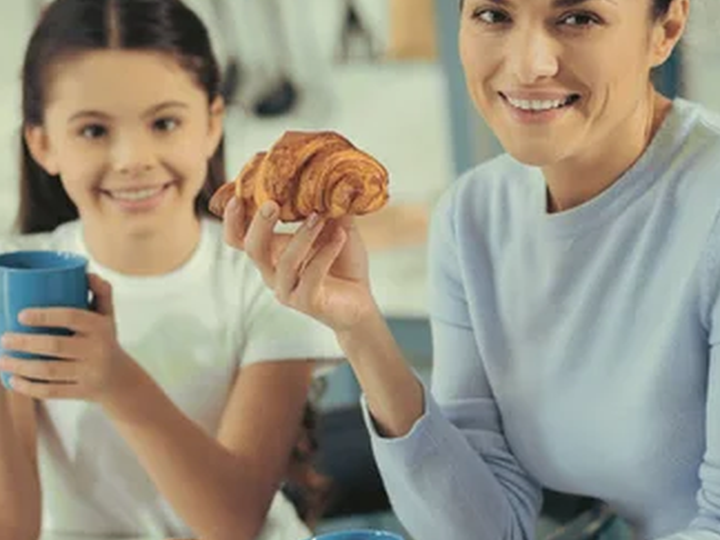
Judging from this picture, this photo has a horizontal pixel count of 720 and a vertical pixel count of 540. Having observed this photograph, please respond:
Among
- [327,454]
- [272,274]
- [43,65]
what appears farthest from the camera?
[327,454]

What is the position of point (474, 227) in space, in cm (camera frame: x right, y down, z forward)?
(10, -4, 164)

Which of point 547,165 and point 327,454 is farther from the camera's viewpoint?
point 327,454

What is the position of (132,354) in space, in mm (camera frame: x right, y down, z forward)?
(-216, 80, 1800)

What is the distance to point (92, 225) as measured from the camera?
1794mm

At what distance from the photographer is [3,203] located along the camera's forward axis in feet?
12.6

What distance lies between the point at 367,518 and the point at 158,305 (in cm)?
50

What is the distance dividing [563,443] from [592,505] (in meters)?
0.21

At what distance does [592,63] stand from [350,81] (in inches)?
84.2

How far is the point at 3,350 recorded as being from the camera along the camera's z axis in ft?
4.91

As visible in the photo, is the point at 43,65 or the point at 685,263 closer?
the point at 685,263

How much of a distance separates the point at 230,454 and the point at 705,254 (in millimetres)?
487

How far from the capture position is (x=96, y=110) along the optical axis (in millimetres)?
1722

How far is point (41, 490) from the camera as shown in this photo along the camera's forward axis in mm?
1747

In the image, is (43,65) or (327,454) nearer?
(43,65)

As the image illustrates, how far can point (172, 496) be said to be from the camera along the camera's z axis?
5.50ft

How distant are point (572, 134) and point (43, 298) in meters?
0.43

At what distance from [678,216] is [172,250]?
0.53m

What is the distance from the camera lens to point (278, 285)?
1400 millimetres

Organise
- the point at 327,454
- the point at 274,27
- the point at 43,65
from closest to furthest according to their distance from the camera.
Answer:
the point at 43,65 < the point at 327,454 < the point at 274,27

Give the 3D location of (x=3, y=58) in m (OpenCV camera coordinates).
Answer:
(-0.72, -0.43, 3.83)

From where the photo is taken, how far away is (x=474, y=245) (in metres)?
1.63

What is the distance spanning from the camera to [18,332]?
4.90 ft
